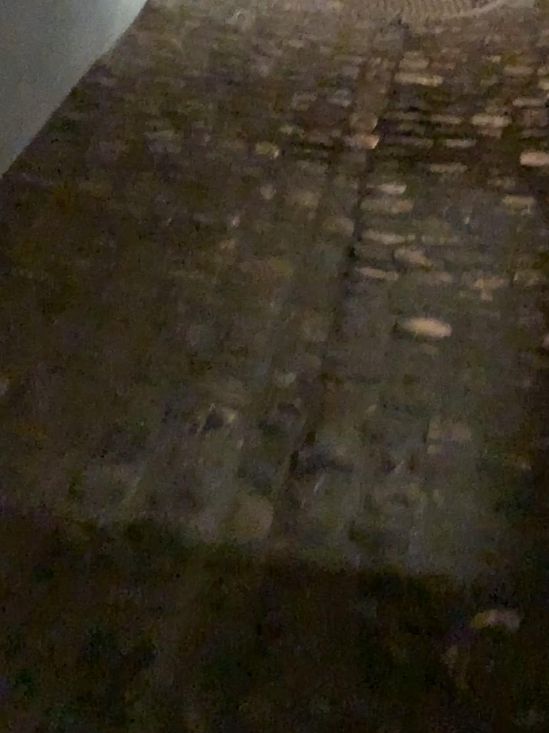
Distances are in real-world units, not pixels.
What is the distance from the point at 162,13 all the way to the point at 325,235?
1.59m

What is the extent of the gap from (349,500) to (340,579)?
0.54ft

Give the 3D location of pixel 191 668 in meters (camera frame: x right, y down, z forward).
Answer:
(-0.11, 0.40, 1.42)

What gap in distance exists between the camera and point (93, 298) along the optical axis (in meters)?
2.11

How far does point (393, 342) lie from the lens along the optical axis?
2024mm

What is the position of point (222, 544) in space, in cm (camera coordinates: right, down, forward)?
(-8, 27, 161)

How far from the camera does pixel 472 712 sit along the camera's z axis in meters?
1.36

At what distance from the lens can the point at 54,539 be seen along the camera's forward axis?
1.60 m

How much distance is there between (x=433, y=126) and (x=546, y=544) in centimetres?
158

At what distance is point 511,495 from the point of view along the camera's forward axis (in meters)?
1.68

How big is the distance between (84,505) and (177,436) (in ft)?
0.71

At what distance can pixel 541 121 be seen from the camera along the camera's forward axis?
2.91 m

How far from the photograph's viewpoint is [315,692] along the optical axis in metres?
1.38

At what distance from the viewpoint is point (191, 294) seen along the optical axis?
2146mm

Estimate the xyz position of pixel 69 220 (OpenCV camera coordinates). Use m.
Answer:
(-0.46, -0.33, 2.36)

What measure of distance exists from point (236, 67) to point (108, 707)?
227cm

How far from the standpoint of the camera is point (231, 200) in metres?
2.48
